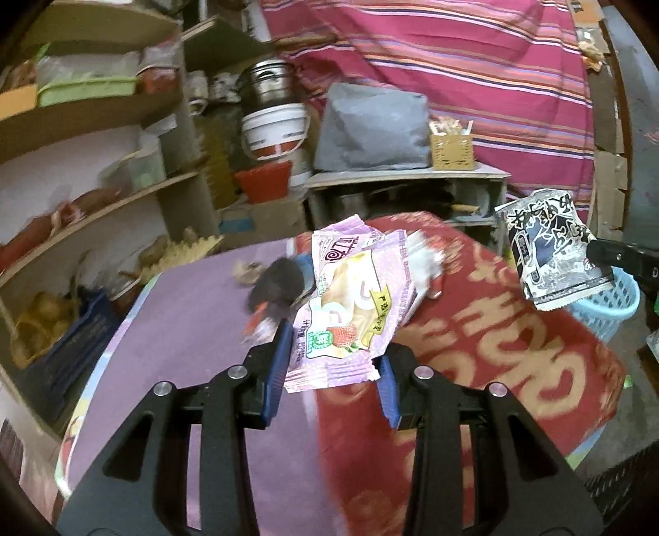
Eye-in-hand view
**Camera distance of point (391,272)? Tell me briefly.**
Maybe 11.7 centimetres.

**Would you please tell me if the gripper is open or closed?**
The gripper is partly open, with its fingertips apart around the pink packet.

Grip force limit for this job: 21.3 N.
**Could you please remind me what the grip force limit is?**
It is 21.3 N.

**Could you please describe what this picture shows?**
A black gripper with blue pads is in front of a pink snack packet, above a table with purple and red coverings in a cluttered room with shelves.

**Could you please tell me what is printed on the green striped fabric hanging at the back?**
The striped fabric is pink, not green.

